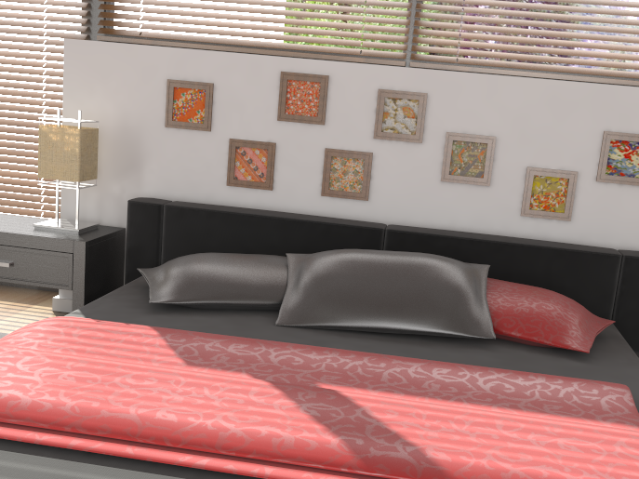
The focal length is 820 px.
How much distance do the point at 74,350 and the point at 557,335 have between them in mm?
1491

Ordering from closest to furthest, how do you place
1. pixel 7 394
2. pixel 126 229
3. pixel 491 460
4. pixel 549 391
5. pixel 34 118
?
pixel 491 460, pixel 7 394, pixel 549 391, pixel 126 229, pixel 34 118

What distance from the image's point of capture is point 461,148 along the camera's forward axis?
3.37 m

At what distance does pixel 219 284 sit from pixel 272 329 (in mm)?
293

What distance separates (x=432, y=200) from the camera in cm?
342

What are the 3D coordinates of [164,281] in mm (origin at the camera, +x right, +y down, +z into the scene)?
(-534, 145, 2842)

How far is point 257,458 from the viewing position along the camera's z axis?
1607mm

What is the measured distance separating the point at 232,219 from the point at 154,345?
3.85 ft

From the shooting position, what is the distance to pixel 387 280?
273 centimetres

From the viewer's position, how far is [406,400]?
195 cm

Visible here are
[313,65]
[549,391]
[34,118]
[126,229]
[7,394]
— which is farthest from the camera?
[34,118]

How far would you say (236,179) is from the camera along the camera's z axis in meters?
3.54

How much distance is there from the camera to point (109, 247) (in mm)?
3455

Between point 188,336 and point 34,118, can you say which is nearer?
point 188,336

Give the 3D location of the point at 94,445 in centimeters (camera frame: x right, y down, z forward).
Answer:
(-45, 41, 163)

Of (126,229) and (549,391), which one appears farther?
(126,229)

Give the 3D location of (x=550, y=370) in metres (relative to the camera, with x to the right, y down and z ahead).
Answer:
(0.69, 0.39, 2.45)

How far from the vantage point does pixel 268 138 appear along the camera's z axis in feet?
11.5

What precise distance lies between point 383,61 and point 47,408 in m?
2.38

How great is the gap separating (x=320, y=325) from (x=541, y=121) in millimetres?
1324

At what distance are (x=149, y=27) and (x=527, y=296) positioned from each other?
2.11 meters

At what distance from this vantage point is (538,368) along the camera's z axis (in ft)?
8.06

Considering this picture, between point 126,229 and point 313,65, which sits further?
point 126,229
